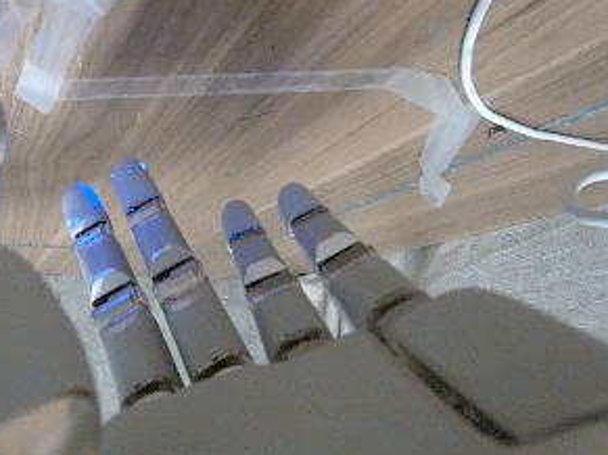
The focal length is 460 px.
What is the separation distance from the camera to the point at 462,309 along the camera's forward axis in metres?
0.08

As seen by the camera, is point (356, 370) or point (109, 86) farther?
point (109, 86)

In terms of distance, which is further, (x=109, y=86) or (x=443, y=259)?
(x=443, y=259)

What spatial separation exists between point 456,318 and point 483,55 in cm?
20.6

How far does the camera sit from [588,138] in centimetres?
39.0

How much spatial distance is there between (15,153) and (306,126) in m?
0.19

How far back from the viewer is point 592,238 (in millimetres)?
603

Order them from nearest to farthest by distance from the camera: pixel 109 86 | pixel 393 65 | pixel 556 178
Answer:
1. pixel 109 86
2. pixel 393 65
3. pixel 556 178

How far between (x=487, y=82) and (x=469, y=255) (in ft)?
1.47

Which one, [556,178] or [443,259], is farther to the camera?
[443,259]

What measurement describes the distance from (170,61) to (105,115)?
6.2cm

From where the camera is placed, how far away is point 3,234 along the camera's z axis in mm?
455

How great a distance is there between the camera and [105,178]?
1.100 feet

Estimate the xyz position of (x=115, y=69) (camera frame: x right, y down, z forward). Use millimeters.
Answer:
(-89, -70, 210)

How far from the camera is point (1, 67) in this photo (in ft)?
0.55

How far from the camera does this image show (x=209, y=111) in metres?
0.26

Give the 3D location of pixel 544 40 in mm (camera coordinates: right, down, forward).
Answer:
(102, -77, 256)

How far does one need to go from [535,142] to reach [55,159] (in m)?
0.34

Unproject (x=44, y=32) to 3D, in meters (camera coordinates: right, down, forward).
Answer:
(-0.104, -0.074, 0.171)

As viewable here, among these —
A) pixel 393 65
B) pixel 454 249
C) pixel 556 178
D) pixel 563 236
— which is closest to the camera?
pixel 393 65

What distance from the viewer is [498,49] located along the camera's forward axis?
25.6 cm

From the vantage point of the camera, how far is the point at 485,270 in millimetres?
688

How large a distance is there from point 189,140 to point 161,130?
2.4cm
